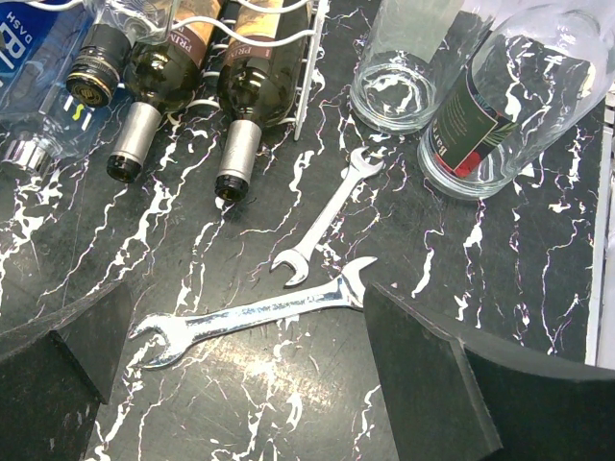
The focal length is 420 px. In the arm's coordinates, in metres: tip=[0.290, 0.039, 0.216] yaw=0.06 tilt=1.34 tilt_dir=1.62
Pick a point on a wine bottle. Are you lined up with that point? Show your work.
Wine bottle: pixel (162, 74)
Going straight down, the gripper lands at: (233, 373)
Error right in the image ≈ -0.068 m
Error up in the image ≈ 0.243 m
Image right, in the arm's axes = (cos(yaw), sin(yaw)) = (cos(0.06), sin(0.06)) = (0.998, 0.060)
Image up, in the arm's axes = (-sin(yaw), cos(yaw)) = (-0.060, 0.998)
Move = error right · image right + error up · image up = -0.068 · (0.998, 0.060) + 0.243 · (-0.060, 0.998) = (-0.082, 0.238) m
New position = tip + move = (0.290, 0.039) + (-0.082, 0.238) = (0.208, 0.277) m
Distance to move = √((-0.082)² + 0.238²) = 0.252 m
Lined up (within 0.02 m)? 0.252 ≥ 0.02, so no
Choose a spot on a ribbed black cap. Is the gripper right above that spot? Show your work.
Ribbed black cap: pixel (97, 69)
Going straight down, the gripper lands at: (233, 373)
Error right in the image ≈ -0.091 m
Error up in the image ≈ 0.159 m
Image right, in the arm's axes = (cos(yaw), sin(yaw)) = (cos(0.06), sin(0.06)) = (0.998, 0.060)
Image up, in the arm's axes = (-sin(yaw), cos(yaw)) = (-0.060, 0.998)
Move = error right · image right + error up · image up = -0.091 · (0.998, 0.060) + 0.159 · (-0.060, 0.998) = (-0.100, 0.153) m
New position = tip + move = (0.290, 0.039) + (-0.100, 0.153) = (0.190, 0.192) m
Distance to move = √((-0.100)² + 0.153²) = 0.183 m
Lined up (within 0.02 m)? 0.183 ≥ 0.02, so no
